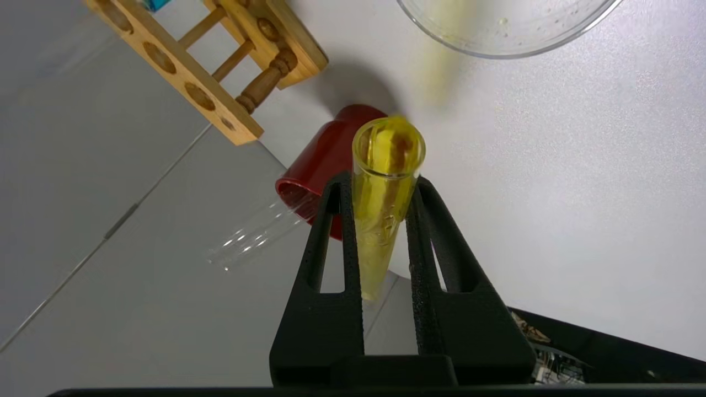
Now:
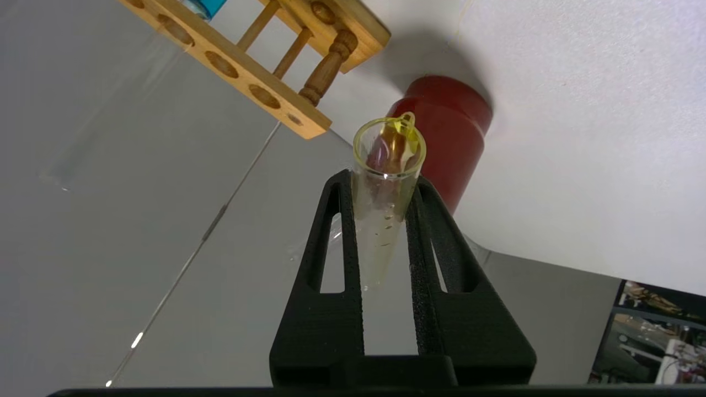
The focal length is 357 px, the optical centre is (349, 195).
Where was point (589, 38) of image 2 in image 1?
[486, 94]
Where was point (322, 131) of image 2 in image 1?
[253, 138]
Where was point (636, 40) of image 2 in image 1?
[518, 102]
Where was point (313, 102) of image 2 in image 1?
[248, 110]
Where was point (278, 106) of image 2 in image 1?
[212, 108]
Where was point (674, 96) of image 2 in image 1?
[542, 150]
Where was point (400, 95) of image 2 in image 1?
[331, 117]
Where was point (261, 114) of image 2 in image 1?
[190, 115]
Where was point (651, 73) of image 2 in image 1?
[527, 130]
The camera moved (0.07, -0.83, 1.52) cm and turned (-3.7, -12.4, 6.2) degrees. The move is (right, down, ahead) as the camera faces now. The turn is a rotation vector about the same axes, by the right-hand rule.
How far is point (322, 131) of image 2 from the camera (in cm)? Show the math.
Same point in image 1: (253, 138)
Lens distortion: small
With the camera's turn undone = (253, 138) rotated by (3.7, 12.4, -6.2) degrees = (325, 123)
Disparity in y = 123 − 131 = -8 px, too small to triangulate
Estimated depth ≈ 22.5 cm
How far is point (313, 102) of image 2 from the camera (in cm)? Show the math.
Same point in image 1: (248, 110)
Lens distortion: small
With the camera's turn undone = (248, 110) rotated by (3.7, 12.4, -6.2) degrees = (317, 96)
Disparity in y = 96 − 102 = -6 px, too small to triangulate
Estimated depth ≈ 23.0 cm
